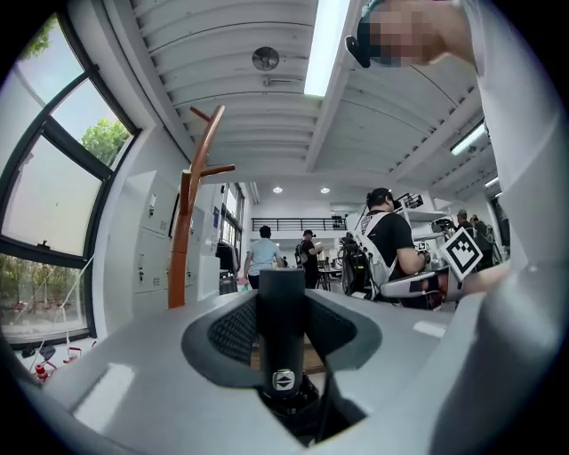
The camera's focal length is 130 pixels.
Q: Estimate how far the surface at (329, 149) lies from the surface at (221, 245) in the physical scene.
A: about 314.3 centimetres
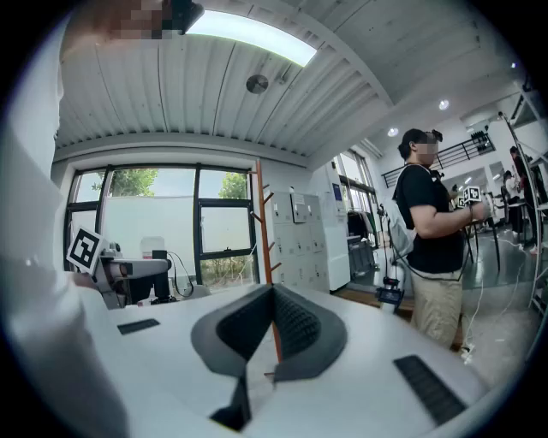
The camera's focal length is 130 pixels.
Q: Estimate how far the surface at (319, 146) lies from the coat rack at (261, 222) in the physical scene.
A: about 239.3 centimetres
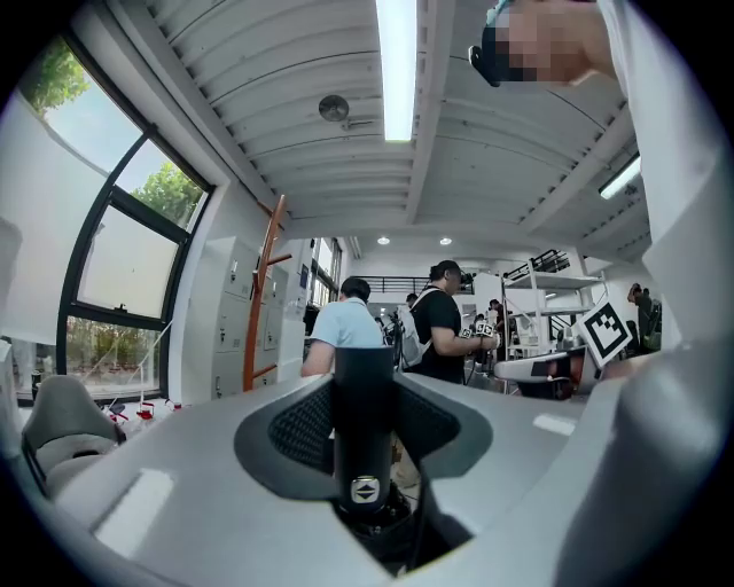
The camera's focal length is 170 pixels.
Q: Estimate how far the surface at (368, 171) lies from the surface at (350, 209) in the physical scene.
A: about 74.6 centimetres
